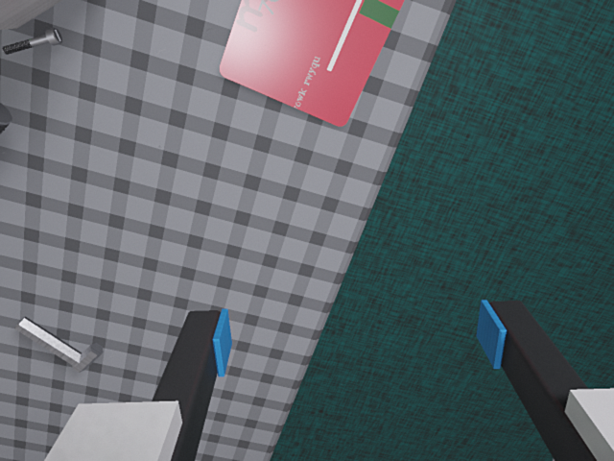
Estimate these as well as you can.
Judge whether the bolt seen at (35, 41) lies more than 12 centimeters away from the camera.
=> yep
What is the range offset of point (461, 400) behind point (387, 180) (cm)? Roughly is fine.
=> Point (461, 400) is farther by 35 centimeters.
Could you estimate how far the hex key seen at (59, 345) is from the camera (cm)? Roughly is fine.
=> It's about 23 centimeters away.
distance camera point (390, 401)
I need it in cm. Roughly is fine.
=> 152 centimeters, roughly.
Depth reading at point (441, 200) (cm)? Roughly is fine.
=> Approximately 120 centimeters.
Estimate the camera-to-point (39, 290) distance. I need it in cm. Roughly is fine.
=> It's about 22 centimeters away.
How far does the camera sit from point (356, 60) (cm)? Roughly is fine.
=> About 18 centimeters.
